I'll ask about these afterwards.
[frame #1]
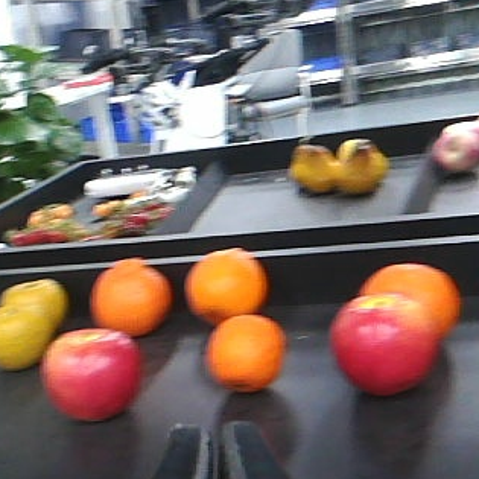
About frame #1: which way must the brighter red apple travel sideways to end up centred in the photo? Right
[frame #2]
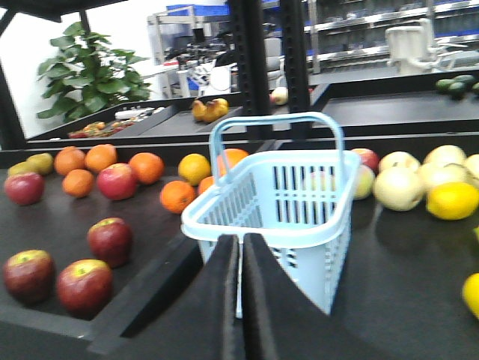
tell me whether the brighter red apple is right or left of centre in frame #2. Left
